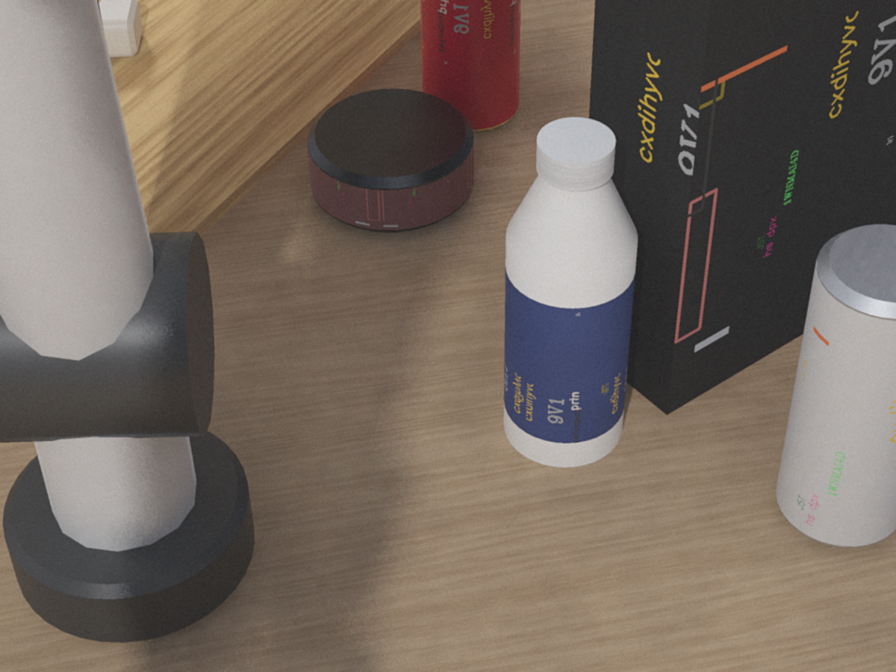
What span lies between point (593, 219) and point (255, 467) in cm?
19.1

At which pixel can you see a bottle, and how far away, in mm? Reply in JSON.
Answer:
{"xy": [568, 301], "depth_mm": 656}

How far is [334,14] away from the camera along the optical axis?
978mm

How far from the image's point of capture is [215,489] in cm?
66.7

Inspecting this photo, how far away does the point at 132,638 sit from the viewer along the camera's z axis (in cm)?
64.9

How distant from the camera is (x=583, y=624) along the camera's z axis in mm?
658

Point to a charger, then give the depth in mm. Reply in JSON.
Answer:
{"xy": [121, 27], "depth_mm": 931}

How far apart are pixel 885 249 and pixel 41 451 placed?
0.323 meters

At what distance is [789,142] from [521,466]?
17.8cm

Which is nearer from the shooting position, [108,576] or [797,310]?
[108,576]

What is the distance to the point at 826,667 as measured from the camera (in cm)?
64.2

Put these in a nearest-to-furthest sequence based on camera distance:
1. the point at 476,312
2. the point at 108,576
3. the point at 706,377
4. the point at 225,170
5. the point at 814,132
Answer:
the point at 108,576
the point at 814,132
the point at 706,377
the point at 476,312
the point at 225,170

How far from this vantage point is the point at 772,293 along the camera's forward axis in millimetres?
741

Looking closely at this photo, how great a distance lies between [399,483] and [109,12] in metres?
0.372

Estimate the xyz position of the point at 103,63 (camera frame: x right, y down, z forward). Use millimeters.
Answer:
(-103, -82, 498)

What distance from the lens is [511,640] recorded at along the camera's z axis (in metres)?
0.653

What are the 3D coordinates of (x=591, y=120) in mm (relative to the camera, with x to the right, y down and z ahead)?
(56, -83, 644)

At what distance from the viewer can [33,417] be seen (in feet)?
1.910

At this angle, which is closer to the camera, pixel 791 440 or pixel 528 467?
pixel 791 440
